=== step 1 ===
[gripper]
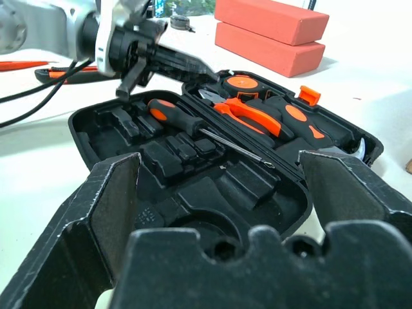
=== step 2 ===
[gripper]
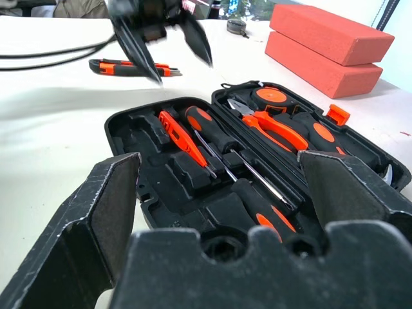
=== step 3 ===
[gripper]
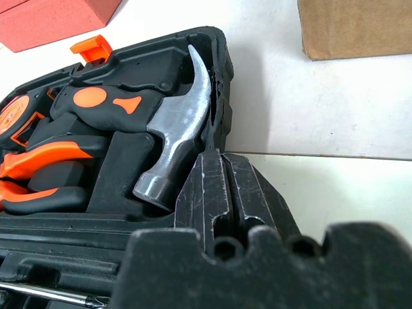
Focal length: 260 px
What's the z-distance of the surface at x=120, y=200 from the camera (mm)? 127
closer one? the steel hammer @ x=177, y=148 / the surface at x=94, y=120 steel hammer @ x=177, y=148
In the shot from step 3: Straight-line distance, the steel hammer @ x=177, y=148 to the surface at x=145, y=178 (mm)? 22
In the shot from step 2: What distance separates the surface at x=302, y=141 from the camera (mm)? 284
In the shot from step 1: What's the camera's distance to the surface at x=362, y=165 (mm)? 71
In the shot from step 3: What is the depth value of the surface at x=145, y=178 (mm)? 125
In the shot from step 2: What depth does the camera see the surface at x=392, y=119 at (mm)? 430
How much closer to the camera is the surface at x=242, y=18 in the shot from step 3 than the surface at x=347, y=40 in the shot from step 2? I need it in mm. 233
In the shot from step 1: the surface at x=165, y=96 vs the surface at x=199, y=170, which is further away surface at x=165, y=96
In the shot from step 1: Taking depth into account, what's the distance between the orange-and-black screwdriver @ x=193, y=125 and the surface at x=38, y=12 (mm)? 170
